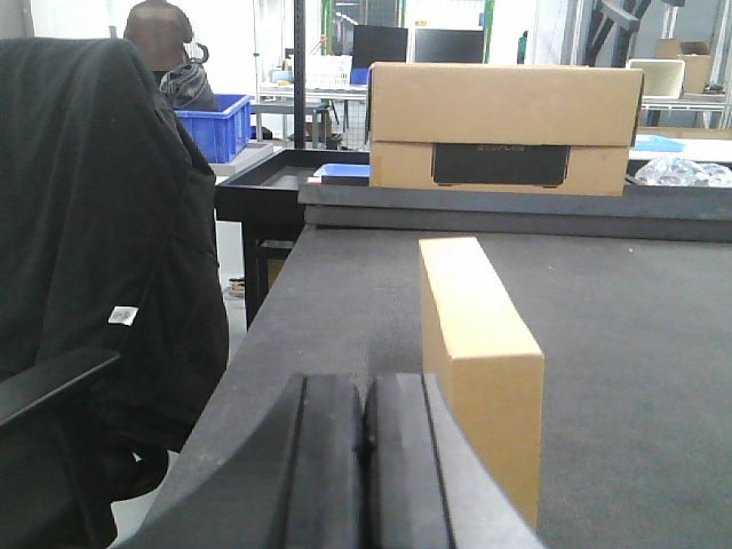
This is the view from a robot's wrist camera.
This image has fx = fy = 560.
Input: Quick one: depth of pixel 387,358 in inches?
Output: 24.1
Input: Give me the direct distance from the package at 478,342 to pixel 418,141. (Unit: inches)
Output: 28.5
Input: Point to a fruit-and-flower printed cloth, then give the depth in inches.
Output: Fruit-and-flower printed cloth not visible
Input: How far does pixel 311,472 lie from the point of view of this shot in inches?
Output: 3.1
